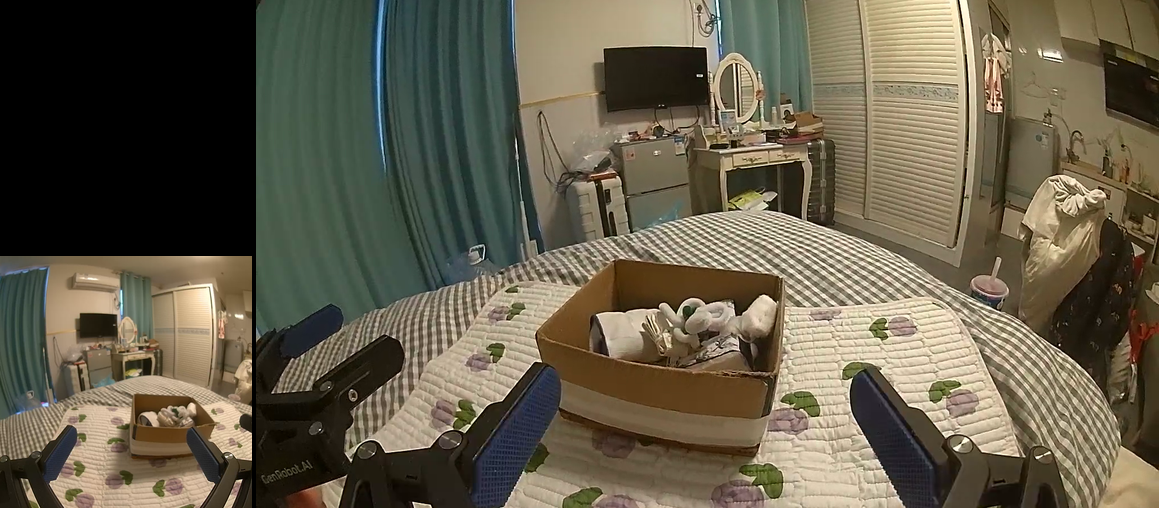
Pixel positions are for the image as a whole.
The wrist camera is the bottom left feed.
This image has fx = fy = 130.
How far does point (147, 332) lie from the point of view of this shot in metres? Tell me briefly. Answer: 2.80 m or so.
Looking at this photo, what's the depth of the brown cardboard box at (165, 434) in metres? Tell me briefly. Answer: Around 0.27 m.
Farther one, point (52, 387) or point (198, 366)? Tell me briefly. Answer: Point (198, 366), by depth.
For my depth test, please say which of point (212, 305) and point (213, 381) is the farther object. Tell me briefly. Answer: Probably point (213, 381).
Find the depth of point (182, 293). In metres, please. Tell me briefly. Answer: Depth: 2.01 m.
Depth estimate for point (205, 342), please. In metres, please. Tell me briefly. Answer: Point (205, 342) sits about 1.97 m away.
